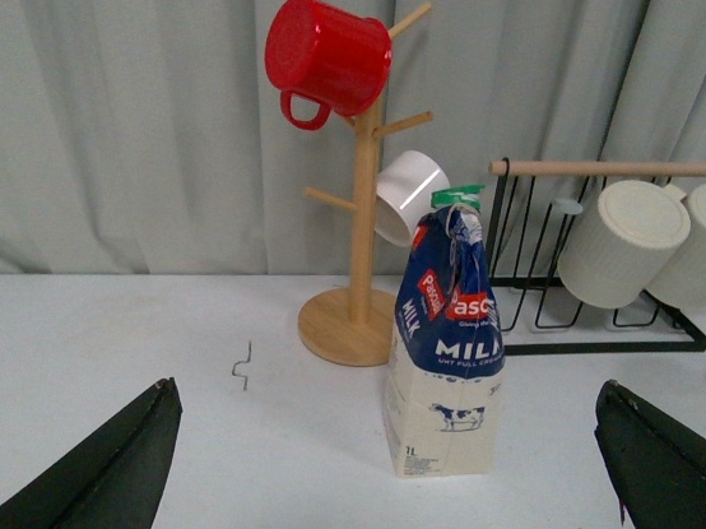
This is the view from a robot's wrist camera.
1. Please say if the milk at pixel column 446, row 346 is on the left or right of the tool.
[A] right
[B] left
A
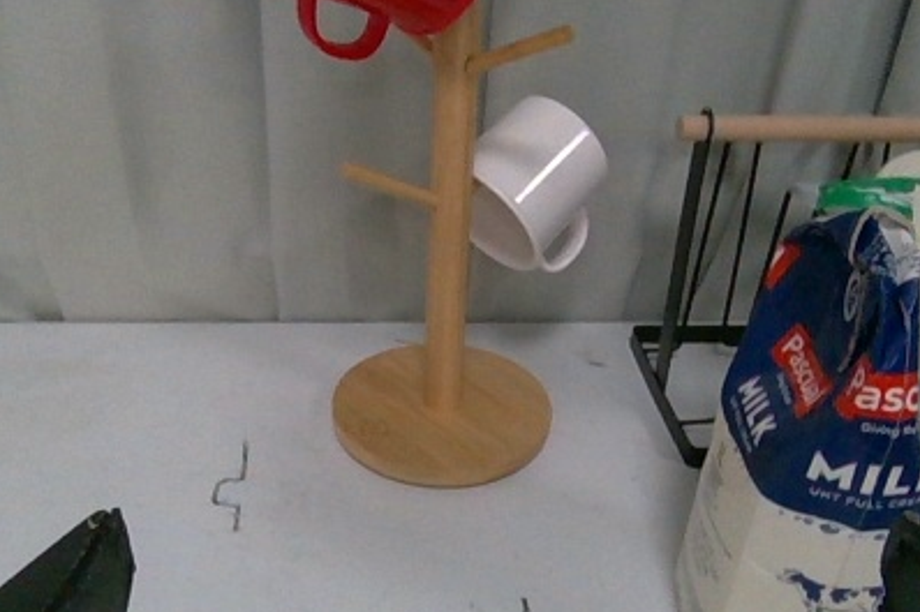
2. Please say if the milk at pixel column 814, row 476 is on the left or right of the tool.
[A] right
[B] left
A
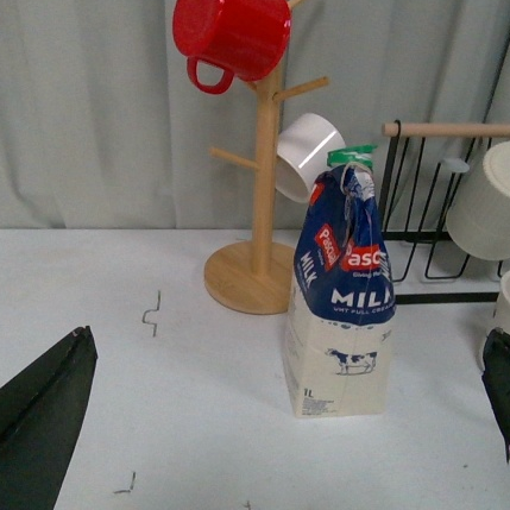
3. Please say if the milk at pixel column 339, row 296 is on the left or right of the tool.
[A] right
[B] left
A
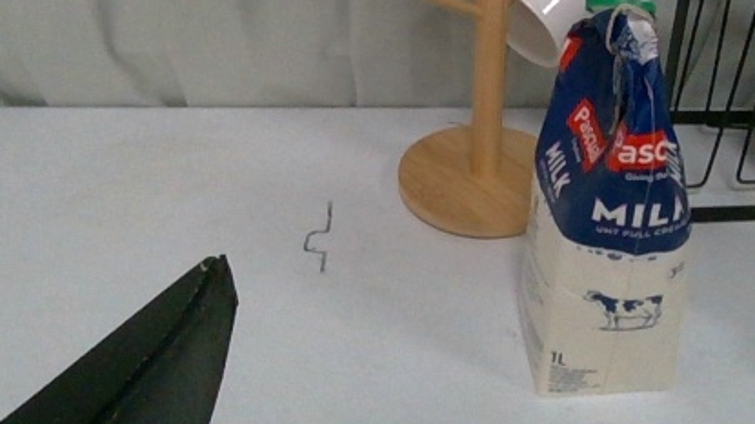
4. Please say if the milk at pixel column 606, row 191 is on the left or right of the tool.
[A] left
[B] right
B
